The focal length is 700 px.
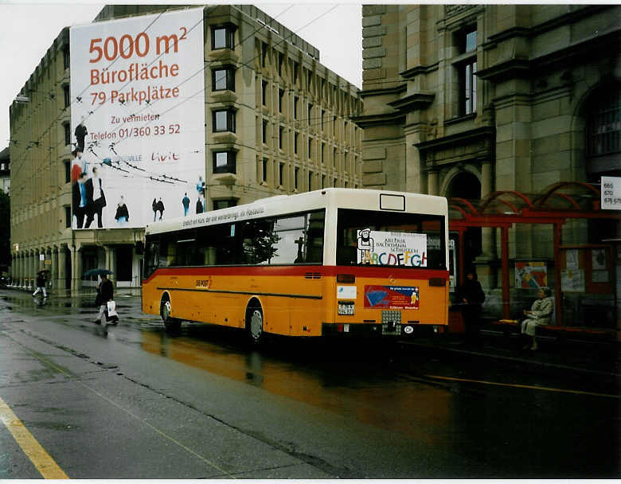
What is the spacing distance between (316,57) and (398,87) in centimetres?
3719

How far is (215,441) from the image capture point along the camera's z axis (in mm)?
6352

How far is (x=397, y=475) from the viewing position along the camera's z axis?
534 centimetres

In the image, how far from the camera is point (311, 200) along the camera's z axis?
12391 millimetres

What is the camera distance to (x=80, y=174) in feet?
189

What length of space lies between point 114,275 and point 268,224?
150 feet

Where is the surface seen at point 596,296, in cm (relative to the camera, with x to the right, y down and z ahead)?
(624, 119, 1537)

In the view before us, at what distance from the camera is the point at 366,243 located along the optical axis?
1215 centimetres

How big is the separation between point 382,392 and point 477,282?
7.40m

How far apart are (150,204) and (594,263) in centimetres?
4437

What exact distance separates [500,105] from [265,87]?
3770 centimetres

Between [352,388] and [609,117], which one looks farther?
[609,117]

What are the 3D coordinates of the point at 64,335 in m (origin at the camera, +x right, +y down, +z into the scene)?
(-5.88, 2.23, 16.81)

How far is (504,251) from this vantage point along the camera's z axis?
1628 cm

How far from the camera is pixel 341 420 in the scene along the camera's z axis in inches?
286

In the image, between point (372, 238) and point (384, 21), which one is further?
point (384, 21)

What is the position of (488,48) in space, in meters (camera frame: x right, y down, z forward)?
(5.45, -5.91, 21.58)

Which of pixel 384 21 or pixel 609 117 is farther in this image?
pixel 384 21

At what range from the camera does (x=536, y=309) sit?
45.3 ft

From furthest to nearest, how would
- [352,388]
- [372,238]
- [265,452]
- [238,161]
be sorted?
1. [238,161]
2. [372,238]
3. [352,388]
4. [265,452]

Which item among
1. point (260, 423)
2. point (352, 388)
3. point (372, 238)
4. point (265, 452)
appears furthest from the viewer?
point (372, 238)

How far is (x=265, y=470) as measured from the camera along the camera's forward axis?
546cm

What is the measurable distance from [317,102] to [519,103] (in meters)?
43.9
